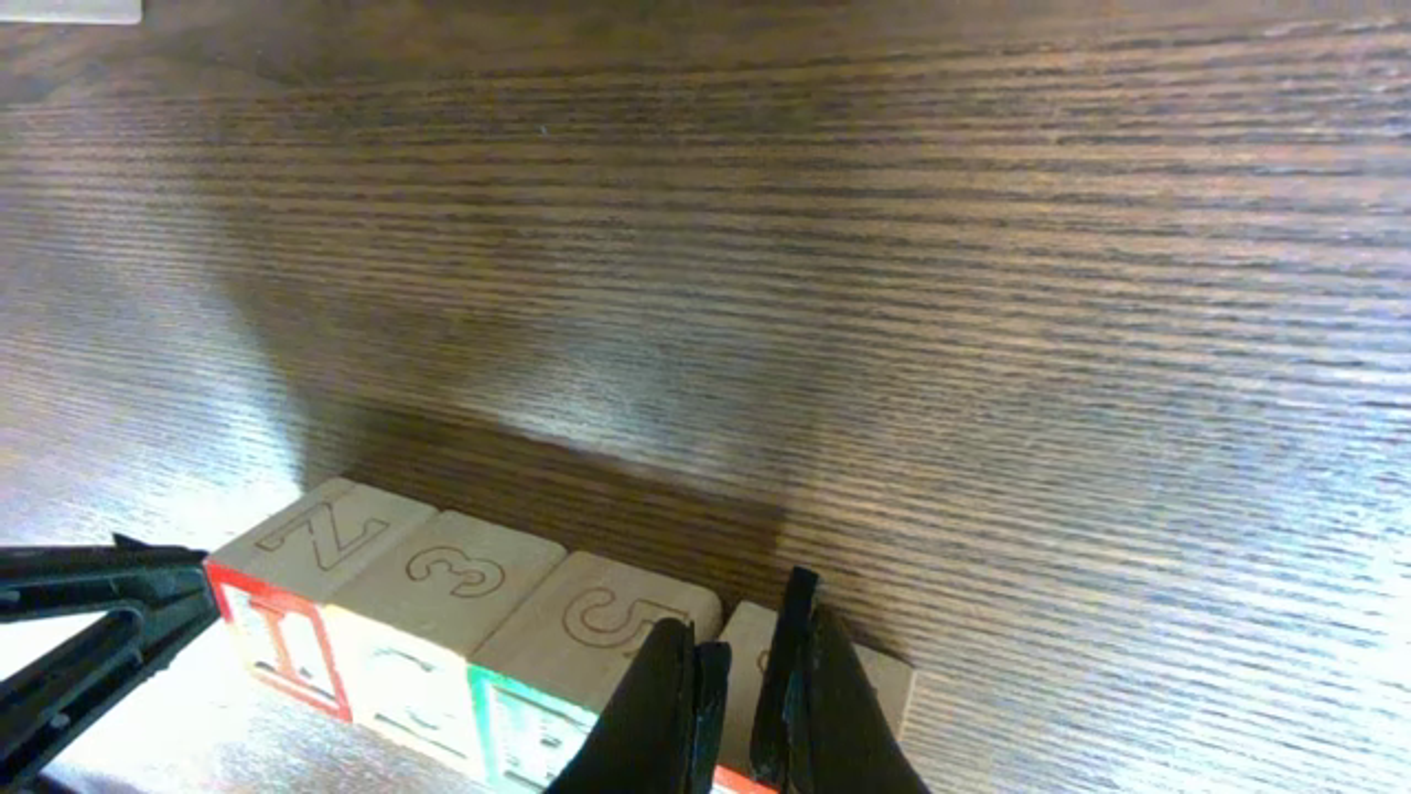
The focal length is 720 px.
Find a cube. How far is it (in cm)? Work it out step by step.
Position in the image: (276, 572)
Endpoints: (261, 678), (344, 478)
Span in pixels = sqrt((344 - 261)^2 + (678 - 478)^2) = 217 px
True span: about 4.1 cm
Depth = focal length * true span / span in pixels = 720 * 4.1 / 217 = 13.6 cm
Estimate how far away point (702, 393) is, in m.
0.11
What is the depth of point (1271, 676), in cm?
9.0
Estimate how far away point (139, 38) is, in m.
0.12
